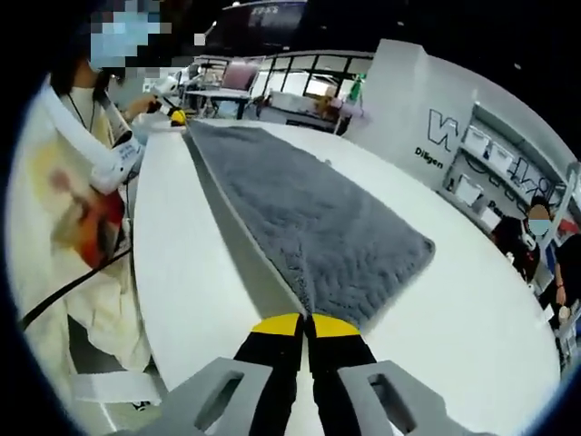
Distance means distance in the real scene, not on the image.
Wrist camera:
pixel (214, 307) to pixel (360, 92) straight line: 2.91 m.
pixel (194, 190) distance from viewpoint: 0.24 m.
camera distance difference pixel (394, 148) vs pixel (214, 307): 2.27 m.
depth separation pixel (356, 187) to pixel (360, 92): 1.73 m.
pixel (349, 74) camera range: 2.99 m.
